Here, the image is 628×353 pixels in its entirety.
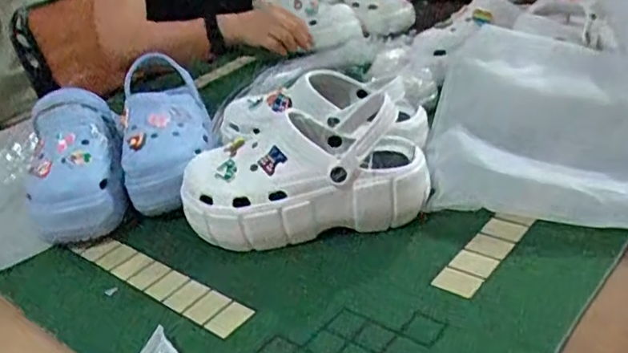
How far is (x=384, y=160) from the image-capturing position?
0.665 m

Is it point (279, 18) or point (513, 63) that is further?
point (279, 18)

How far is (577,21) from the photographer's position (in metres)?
0.952

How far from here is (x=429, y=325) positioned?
19.92 inches

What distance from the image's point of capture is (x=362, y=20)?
50.02 inches

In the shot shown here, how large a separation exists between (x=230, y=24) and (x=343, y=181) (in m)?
0.586

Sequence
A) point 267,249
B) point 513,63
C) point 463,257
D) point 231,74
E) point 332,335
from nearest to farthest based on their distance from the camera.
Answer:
point 332,335 → point 463,257 → point 267,249 → point 513,63 → point 231,74

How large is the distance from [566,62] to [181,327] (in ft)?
1.821

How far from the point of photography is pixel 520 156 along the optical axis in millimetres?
666

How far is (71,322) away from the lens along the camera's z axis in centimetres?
59.8

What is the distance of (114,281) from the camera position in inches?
24.72

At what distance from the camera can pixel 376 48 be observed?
1096 mm

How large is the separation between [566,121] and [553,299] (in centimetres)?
25.4

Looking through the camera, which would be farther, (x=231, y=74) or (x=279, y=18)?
(x=231, y=74)

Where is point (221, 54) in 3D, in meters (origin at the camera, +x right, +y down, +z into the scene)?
(-0.181, -0.238, 1.175)

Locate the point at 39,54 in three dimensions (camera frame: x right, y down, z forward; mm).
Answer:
(-703, -311, 1537)

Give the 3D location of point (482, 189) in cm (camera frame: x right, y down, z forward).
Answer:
(17.5, 1.4, 62.2)

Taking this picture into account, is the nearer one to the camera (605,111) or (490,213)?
(490,213)

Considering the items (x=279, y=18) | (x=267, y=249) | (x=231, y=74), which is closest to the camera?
(x=267, y=249)

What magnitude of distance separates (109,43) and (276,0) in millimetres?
361

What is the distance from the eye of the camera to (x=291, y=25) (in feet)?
3.343

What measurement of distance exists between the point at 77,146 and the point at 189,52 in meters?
0.478

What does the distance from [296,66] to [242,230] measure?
1.632 ft
